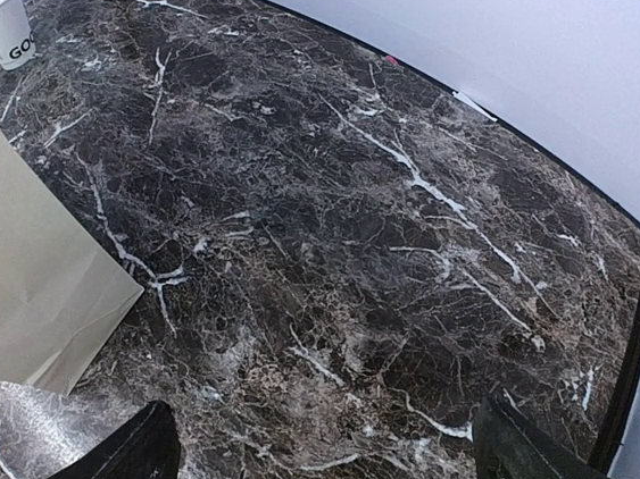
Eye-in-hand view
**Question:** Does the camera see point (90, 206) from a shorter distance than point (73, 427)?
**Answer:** No

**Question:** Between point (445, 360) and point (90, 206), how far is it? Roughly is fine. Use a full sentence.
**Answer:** Between point (90, 206) and point (445, 360), the distance is 0.34 meters.

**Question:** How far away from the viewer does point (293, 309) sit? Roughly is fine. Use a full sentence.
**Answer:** Point (293, 309) lies at roughly 0.30 meters from the camera.

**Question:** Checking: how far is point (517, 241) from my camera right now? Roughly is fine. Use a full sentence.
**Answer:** Along the camera's viewing axis, point (517, 241) is 0.34 meters out.

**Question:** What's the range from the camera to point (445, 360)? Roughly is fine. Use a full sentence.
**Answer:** From the viewpoint of this photo, point (445, 360) is 0.29 meters away.

